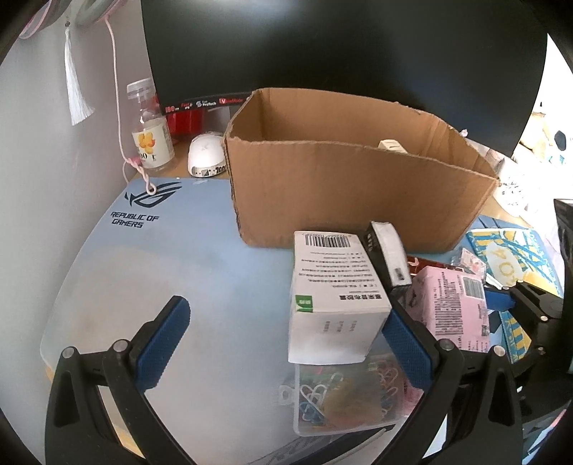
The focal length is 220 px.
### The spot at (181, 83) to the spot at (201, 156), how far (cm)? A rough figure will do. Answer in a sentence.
The distance separating the spot at (181, 83) and the spot at (201, 156) is roughly 10 centimeters.

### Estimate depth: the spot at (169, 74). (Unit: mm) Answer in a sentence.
The range from the camera to the spot at (169, 74) is 190 millimeters.

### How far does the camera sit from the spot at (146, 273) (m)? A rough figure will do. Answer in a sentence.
Seen from the camera, the spot at (146, 273) lies at a depth of 0.18 meters.

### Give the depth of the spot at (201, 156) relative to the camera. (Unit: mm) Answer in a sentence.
Seen from the camera, the spot at (201, 156) lies at a depth of 269 millimeters.

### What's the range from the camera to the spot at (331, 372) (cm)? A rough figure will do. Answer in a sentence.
Looking through the camera, the spot at (331, 372) is about 11 centimeters away.

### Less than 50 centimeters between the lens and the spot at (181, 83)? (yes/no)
yes

